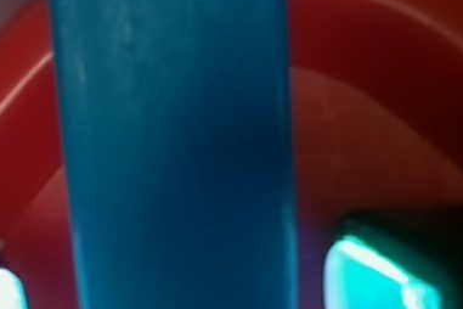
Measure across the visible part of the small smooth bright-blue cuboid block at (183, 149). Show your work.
Real size: about 3.0 cm
Opposite edges: (66, 157), (290, 142)
Size in the image = sqrt((290 - 66)^2 + (157 - 142)^2) = 225 px
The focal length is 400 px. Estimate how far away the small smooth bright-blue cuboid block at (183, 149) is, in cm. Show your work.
Depth = focal length * real size / size in the image = 400 * 3.0 / 225 = 5.3 cm
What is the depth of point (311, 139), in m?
0.07
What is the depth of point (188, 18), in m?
0.05
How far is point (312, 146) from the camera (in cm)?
6.7
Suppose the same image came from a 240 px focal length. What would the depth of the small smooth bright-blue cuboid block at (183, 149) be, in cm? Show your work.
Depth = focal length * real size / size in the image = 240 * 3.0 / 225 = 3.2 cm
